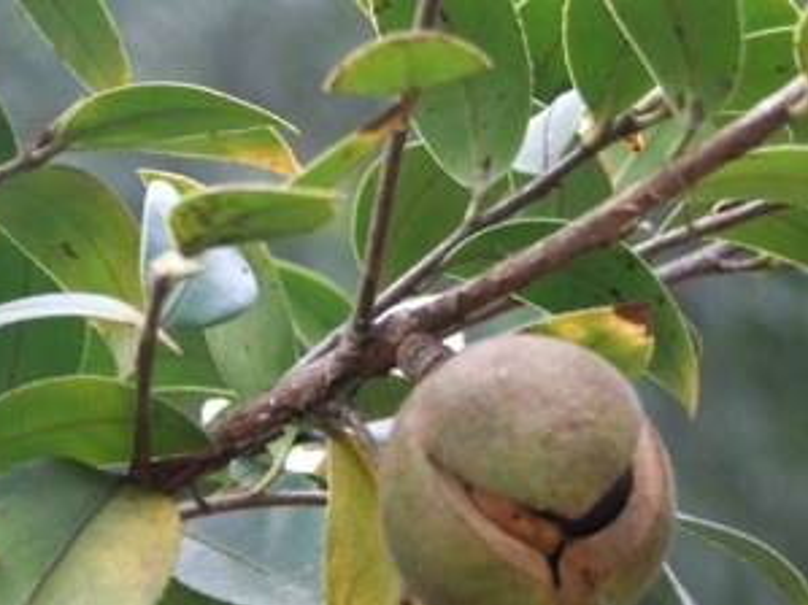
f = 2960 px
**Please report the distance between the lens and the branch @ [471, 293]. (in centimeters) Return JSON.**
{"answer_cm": 47.6}

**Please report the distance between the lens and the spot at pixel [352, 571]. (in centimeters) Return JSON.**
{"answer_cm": 50.7}

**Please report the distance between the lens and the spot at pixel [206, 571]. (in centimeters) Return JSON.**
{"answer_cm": 53.9}

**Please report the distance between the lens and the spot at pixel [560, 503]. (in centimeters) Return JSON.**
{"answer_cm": 44.3}

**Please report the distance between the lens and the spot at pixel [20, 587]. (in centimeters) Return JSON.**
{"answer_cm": 48.5}

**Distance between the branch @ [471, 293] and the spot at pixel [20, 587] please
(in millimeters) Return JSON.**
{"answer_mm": 87}

